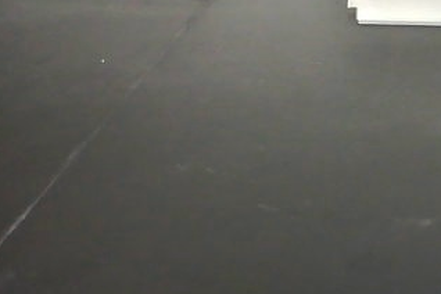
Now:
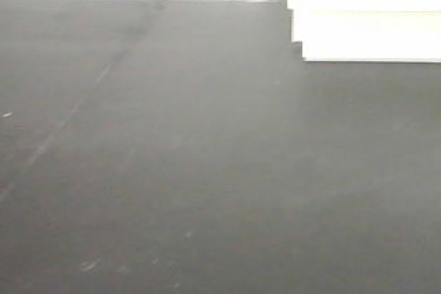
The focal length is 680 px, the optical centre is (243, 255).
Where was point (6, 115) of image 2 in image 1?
[101, 61]
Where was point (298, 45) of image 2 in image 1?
[353, 10]
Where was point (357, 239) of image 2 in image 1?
[401, 154]
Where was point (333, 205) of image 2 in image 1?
[381, 131]
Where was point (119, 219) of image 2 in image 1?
[203, 136]
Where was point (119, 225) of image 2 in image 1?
[204, 140]
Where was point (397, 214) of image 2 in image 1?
[435, 137]
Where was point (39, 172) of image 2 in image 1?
[134, 103]
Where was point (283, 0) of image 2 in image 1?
out of view
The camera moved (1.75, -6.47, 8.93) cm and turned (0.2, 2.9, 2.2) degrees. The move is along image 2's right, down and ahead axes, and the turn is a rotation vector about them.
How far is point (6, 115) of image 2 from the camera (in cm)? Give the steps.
Same point in image 1: (101, 61)
Lens distortion: small
Corrected for the turn = (101, 61) rotated by (-0.2, -2.9, -2.2) degrees = (57, 68)
Parallax in x = 57 - 6 = 51 px
Pixels from centre = 57 - 243 = -186 px
Depth = (focal length * move right - pixels from centre * move ahead) / parallax = (680 * 1.75 - (-186) * 8.93) / 51 = (1190 - (-1660.98)) / 51 = 2850.98 / 51 = 55.9 cm
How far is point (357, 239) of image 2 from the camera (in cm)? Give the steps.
Same point in image 1: (401, 154)
Lens distortion: small
Corrected for the turn = (401, 154) rotated by (-0.2, -2.9, -2.2) degrees = (361, 152)
Parallax in y = 152 - 239 = -87 px
Pixels from centre = 152 - 255 = -103 px
Depth = (focal length * move down - pixels from centre * move ahead) / parallax = (680 * (-6.47) - (-103) * 8.93) / (-87) = (-4399.6 - (-919.79)) / (-87) = -3479.81 / (-87) = 40.0 cm
